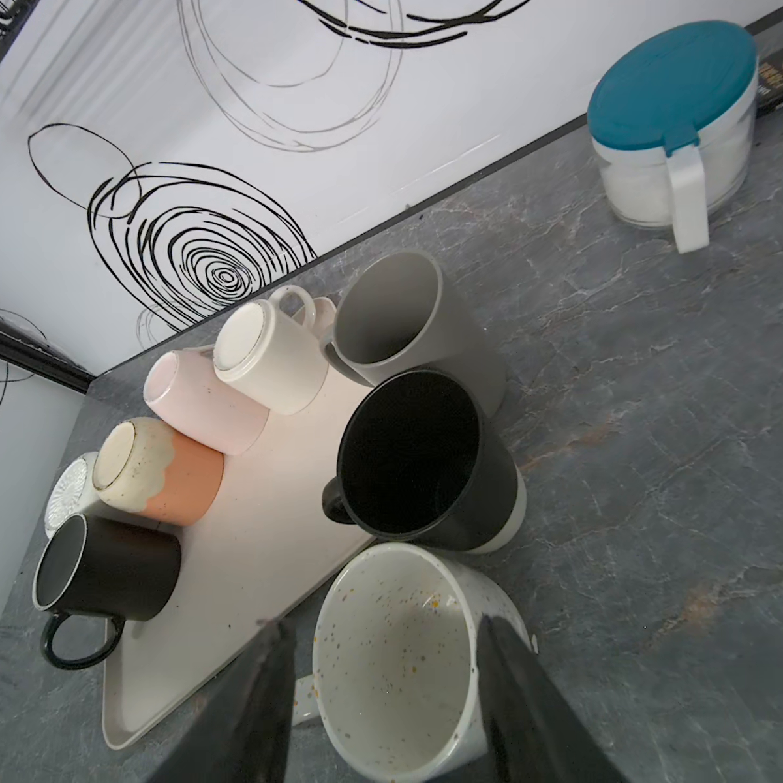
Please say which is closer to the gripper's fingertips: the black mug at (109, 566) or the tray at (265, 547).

tray

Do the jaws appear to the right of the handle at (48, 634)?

Yes

